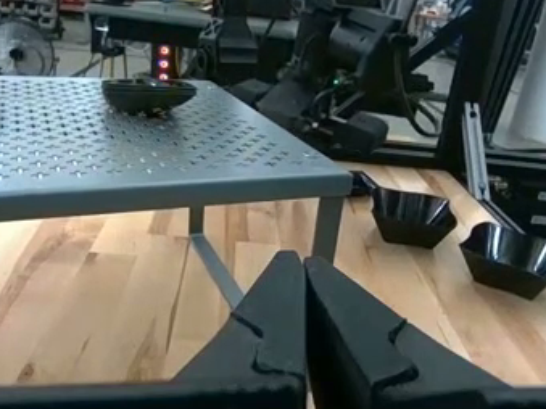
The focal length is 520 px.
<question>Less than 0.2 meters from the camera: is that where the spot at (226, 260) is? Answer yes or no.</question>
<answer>no</answer>
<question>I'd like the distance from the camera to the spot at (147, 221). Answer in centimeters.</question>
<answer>52.6</answer>
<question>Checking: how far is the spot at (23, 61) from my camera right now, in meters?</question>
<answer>2.779</answer>
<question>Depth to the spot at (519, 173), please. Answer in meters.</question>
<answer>0.744</answer>
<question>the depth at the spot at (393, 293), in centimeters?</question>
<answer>46.4</answer>
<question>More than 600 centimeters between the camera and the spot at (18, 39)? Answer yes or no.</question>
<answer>no</answer>
